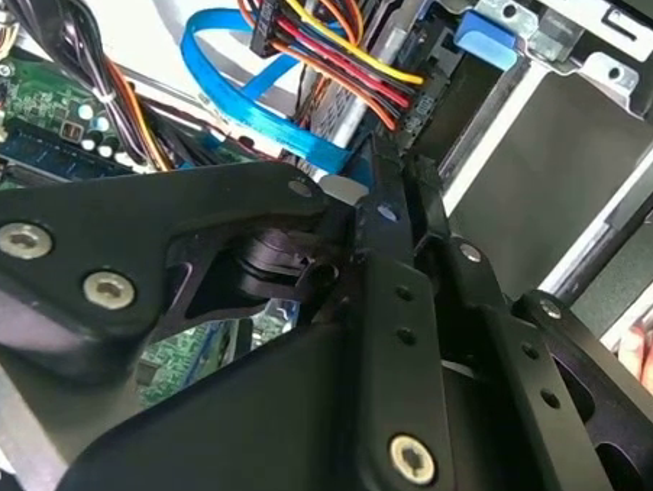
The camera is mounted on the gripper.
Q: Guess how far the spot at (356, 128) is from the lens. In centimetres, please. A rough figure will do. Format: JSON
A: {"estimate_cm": 18}
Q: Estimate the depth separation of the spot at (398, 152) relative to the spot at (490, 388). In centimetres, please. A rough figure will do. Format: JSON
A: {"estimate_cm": 7}
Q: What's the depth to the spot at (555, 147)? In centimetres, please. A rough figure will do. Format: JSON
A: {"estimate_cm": 23}
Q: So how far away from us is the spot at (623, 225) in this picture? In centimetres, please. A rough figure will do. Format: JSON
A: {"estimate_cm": 17}
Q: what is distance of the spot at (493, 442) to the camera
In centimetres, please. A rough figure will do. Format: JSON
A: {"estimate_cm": 8}
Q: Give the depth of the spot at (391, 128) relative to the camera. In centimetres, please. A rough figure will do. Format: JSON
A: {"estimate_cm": 16}
